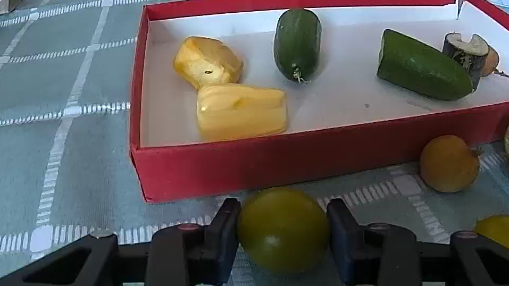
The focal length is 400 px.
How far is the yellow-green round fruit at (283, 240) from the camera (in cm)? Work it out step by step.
True span ~ 3.0 cm
Edges: (283, 187), (283, 274)
Span in the image = 274 - 187 = 87 px
Depth = focal length * true span / span in the image = 400 * 3.0 / 87 = 13.8 cm
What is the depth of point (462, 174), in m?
0.180
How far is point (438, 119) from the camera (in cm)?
18.8
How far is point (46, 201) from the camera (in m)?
0.169
